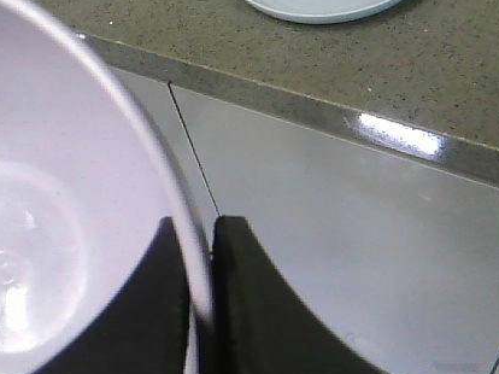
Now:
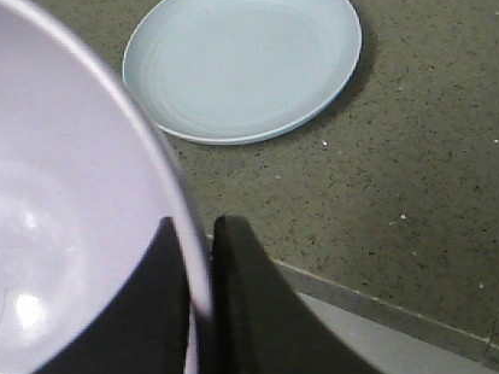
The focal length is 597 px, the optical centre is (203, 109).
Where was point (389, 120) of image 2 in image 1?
[471, 5]
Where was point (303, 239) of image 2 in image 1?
[394, 96]
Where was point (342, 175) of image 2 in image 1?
[428, 48]
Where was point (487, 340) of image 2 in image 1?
out of view
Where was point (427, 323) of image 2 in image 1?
out of view
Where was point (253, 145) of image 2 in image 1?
[344, 27]
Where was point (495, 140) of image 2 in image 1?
out of view
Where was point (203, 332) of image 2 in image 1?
on the gripper
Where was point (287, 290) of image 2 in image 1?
on the gripper
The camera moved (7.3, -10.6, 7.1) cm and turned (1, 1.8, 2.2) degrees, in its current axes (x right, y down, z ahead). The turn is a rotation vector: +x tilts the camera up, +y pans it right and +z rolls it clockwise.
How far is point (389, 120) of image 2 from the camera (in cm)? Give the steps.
Same point in image 1: (471, 5)
Lens distortion: small
Without the rotation = (471, 5) rotated by (-1, -1.8, -2.2) degrees = (444, 7)
Parallax in y = 7 - 120 = -113 px
Pixels from centre = 7 - 109 = -102 px
Depth = (focal length × move down - pixels from centre × move ahead) / parallax = (597 × (-10.6) - (-102) × 7.1) / (-113) = (-6328.2 - (-724.2)) / (-113) = -5604 / (-113) = 49.6 cm
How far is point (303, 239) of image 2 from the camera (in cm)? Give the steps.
Same point in image 1: (394, 96)
Lens distortion: small
Without the rotation = (394, 96) rotated by (-1, -1.8, -2.2) degrees = (373, 100)
Parallax in y = 100 - 239 = -139 px
Pixels from centre = 100 - 109 = -9 px
Depth = (focal length × move down - pixels from centre × move ahead) / parallax = (597 × (-10.6) - (-9) × 7.1) / (-139) = (-6328.2 - (-63.9)) / (-139) = -6264.3 / (-139) = 45.1 cm
